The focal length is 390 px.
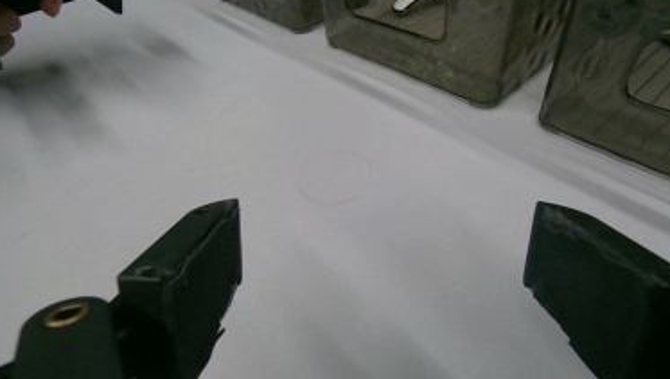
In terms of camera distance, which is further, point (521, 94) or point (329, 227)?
point (521, 94)

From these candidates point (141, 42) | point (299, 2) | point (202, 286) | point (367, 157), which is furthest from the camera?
point (141, 42)

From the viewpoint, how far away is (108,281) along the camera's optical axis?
0.575ft

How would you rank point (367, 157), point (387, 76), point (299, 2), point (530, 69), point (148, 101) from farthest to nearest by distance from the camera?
point (299, 2) > point (148, 101) > point (387, 76) > point (530, 69) > point (367, 157)

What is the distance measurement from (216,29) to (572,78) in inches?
11.78

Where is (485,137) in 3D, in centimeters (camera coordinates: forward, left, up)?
(20.6, -8.0, 2.8)

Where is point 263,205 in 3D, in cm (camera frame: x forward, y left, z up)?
(19.4, 3.5, -0.8)

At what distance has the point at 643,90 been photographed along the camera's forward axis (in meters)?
0.216

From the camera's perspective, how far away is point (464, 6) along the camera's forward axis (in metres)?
0.199

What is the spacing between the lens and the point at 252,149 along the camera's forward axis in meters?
0.227

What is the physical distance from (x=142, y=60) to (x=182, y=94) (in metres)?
0.084

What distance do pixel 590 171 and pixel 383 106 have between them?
0.380ft

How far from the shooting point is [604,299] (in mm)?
71

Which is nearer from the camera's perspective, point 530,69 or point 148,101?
point 530,69

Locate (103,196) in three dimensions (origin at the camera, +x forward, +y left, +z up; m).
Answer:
(0.217, 0.128, -0.004)

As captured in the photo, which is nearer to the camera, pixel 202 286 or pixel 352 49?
pixel 202 286

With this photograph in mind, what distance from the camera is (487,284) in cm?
14.8

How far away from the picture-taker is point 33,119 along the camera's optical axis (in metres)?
0.290

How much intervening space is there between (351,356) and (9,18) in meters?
0.339

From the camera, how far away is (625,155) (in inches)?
7.10

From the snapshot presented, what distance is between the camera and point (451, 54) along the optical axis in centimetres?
22.0

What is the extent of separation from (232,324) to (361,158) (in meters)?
0.104

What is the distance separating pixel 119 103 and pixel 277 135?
0.457ft
